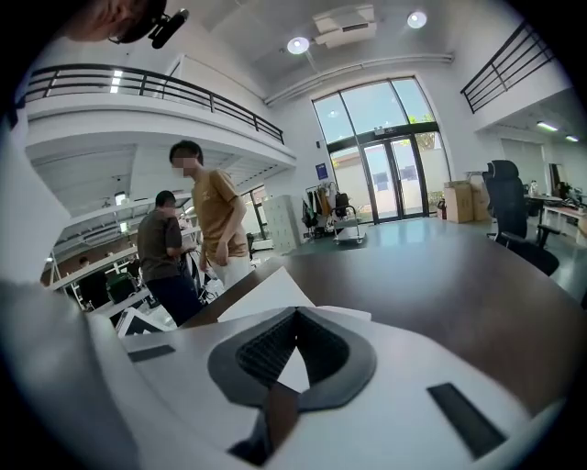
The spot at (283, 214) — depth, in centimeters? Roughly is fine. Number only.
423

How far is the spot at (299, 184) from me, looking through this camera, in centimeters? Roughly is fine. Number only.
418

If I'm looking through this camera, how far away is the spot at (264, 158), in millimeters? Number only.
2844

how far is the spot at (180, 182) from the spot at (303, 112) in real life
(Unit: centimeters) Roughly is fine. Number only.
406

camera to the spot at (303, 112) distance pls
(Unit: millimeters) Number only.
3451

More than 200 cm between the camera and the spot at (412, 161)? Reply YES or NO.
YES.

